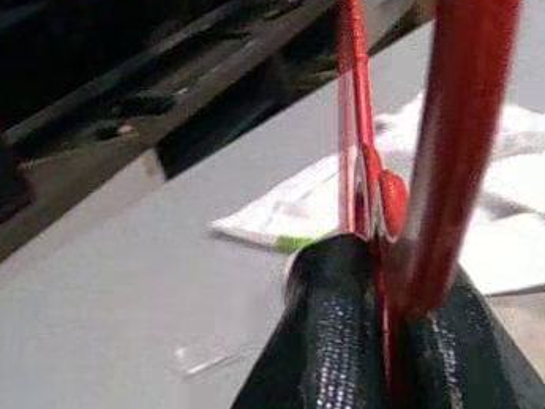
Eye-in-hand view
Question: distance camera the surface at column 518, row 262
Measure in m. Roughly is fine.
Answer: 0.28

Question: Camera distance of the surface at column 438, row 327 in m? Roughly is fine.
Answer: 0.07

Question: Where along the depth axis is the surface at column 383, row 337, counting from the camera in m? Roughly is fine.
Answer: 0.07

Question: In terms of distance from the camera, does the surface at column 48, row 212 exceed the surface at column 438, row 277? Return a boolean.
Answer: True

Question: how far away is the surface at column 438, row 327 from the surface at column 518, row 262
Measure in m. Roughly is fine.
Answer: 0.23

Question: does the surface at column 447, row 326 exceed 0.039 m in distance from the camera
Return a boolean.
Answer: True

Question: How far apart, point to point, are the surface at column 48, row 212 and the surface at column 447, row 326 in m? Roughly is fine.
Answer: 0.91

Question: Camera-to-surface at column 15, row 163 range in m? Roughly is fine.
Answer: 0.92

